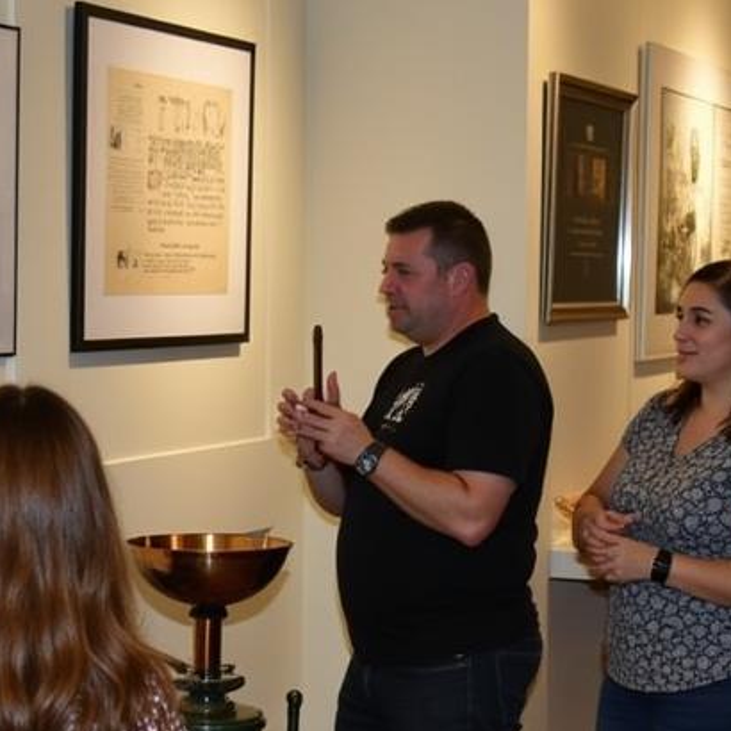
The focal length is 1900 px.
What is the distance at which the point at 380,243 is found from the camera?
15.7 feet

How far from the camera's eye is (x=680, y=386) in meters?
3.82

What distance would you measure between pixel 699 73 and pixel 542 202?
1692mm

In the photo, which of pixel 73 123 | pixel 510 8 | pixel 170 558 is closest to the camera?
pixel 170 558

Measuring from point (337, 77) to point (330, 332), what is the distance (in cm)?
64

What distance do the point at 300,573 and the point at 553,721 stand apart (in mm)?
832

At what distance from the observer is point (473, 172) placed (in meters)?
4.73

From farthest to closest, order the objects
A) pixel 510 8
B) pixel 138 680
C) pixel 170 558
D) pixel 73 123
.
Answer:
pixel 510 8 → pixel 73 123 → pixel 170 558 → pixel 138 680

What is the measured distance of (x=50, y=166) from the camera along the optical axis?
3.74 m

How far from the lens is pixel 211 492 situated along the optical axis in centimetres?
433

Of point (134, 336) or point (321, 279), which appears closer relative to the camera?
point (134, 336)

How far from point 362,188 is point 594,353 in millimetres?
958

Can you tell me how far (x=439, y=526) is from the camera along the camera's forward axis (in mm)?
3512

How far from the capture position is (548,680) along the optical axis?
16.3 feet

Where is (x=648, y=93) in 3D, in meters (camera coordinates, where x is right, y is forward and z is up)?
(0.82, 5.71, 0.79)

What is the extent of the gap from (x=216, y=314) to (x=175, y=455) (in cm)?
38

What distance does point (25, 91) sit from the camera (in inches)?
144

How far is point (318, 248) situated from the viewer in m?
4.88

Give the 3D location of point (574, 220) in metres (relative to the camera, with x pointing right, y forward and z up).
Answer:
(0.55, 5.10, 0.38)

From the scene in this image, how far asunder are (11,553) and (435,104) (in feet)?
10.1

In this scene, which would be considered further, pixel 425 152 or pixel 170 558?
pixel 425 152

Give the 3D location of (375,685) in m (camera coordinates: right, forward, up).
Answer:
(0.02, 3.73, -0.63)

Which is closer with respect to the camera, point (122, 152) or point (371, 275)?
point (122, 152)
